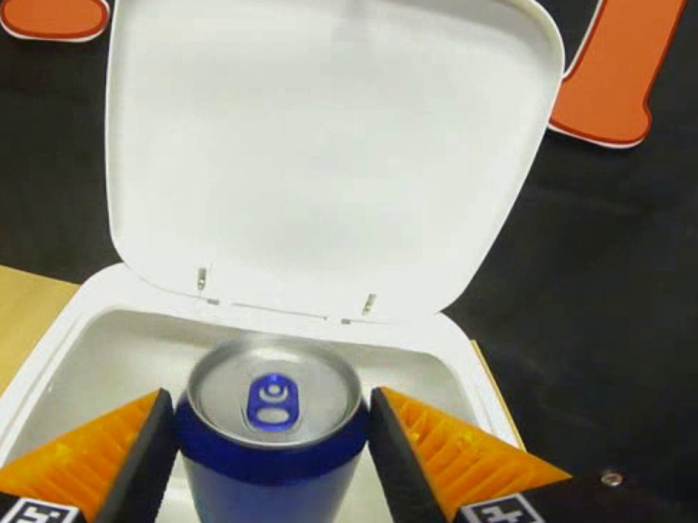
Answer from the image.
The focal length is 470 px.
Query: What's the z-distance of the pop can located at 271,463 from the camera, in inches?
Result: 4.3 inches
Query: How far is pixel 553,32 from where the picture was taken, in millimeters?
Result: 139 millimeters
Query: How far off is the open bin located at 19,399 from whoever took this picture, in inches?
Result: 5.0 inches
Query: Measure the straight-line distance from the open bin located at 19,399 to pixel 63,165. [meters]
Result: 0.346 meters
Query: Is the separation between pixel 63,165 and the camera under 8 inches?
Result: no
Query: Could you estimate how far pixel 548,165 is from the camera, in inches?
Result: 16.3 inches
